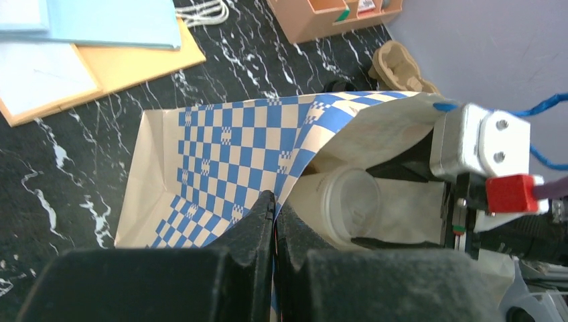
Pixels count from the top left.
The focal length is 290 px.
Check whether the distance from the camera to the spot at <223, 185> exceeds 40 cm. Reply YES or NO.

NO.

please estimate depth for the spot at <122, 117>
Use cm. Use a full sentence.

Relative to the camera, the spot at <122, 117> sits at a depth of 39.3 cm.

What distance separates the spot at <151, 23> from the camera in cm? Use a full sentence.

From where the picture was taken, the spot at <151, 23> is about 42.7 cm away.

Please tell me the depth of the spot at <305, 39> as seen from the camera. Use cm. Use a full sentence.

Relative to the camera, the spot at <305, 39> sits at a depth of 57.2 cm.

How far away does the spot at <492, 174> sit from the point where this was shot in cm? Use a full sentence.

The camera's distance to the spot at <492, 174> comes out to 15.3 cm.

